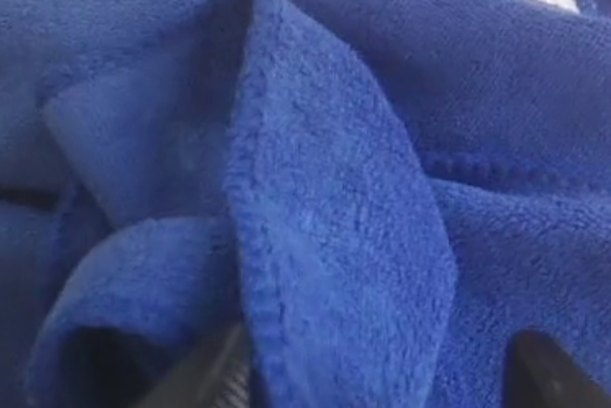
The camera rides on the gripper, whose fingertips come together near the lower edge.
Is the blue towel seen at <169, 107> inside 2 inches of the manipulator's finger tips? No
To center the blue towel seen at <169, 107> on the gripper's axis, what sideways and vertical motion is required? Left: 1.8 inches, up: 0.8 inches
